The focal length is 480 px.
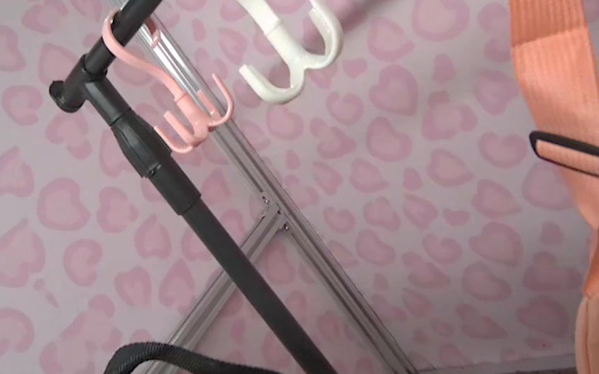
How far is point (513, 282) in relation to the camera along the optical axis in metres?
0.70

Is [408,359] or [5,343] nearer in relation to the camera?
[5,343]

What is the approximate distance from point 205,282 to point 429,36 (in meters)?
0.55

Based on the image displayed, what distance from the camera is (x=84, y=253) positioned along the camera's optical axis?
0.73 m

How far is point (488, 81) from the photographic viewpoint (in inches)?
24.55

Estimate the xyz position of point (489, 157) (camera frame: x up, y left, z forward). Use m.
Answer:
(0.041, -0.250, 0.657)

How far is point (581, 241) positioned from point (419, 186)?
205 millimetres

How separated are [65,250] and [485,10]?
66.0cm

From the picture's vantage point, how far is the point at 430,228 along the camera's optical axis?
736mm

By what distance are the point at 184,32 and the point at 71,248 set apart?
0.38 metres

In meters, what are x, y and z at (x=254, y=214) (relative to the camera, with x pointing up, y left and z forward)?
(-0.041, 0.083, 0.863)

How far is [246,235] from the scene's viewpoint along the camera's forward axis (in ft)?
2.87

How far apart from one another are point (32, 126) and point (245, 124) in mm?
344

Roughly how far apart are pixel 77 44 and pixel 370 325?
65.8 cm

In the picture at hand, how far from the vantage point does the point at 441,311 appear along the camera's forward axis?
0.77 metres

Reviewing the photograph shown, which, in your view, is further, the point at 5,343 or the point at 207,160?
the point at 207,160

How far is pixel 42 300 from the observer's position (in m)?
0.67

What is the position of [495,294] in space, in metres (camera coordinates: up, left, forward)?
(-0.136, -0.273, 0.724)

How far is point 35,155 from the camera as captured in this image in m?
0.69

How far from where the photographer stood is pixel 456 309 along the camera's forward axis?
2.495 ft
